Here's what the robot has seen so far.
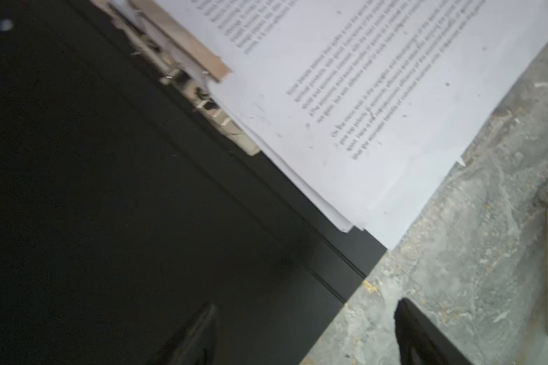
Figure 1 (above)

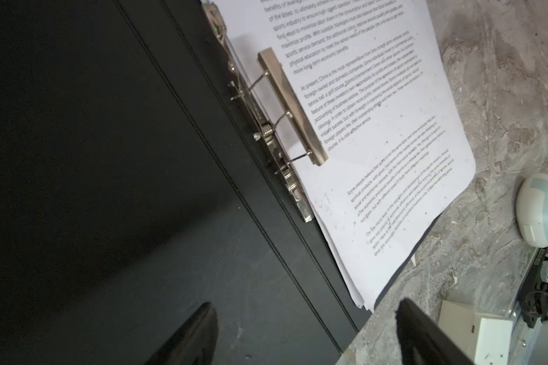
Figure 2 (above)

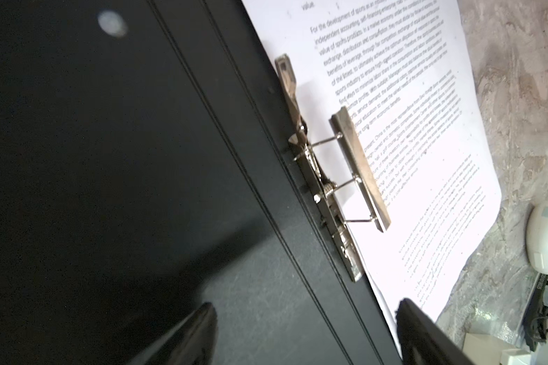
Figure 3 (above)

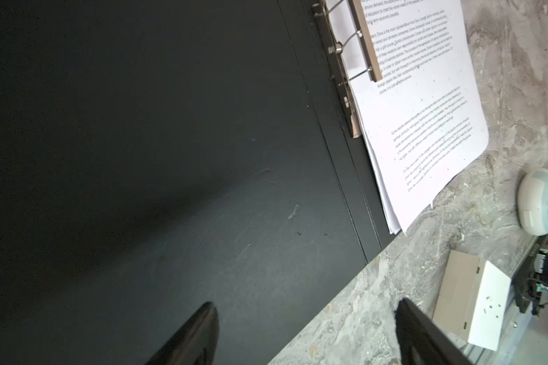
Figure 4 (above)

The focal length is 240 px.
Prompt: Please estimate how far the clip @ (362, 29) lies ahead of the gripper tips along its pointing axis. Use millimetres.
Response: 139mm

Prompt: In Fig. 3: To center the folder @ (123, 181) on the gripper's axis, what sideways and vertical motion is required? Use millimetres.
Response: left 66mm, up 49mm

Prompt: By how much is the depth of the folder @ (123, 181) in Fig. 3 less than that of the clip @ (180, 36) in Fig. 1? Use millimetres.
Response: 42mm

